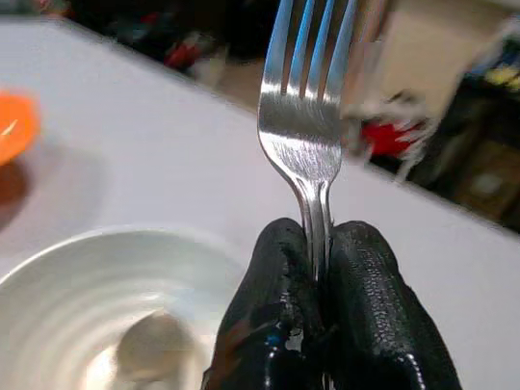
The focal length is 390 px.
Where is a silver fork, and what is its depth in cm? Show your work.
Location: (299, 127)
Endpoints: (258, 125), (339, 133)
Size in pixels = √((339 − 258)² + (133 − 125)²) = 81 px
Physical size ≈ 2.5 cm
Distance from the camera = focal length × physical size ÷ size in pixels = 390 × 2.5 ÷ 81 = 12.0 cm
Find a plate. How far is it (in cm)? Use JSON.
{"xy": [54, 320], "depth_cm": 22.5}
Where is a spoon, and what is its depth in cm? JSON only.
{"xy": [148, 353], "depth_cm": 23.3}
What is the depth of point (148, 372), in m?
0.22
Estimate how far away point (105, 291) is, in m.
0.25
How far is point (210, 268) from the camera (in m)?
0.26
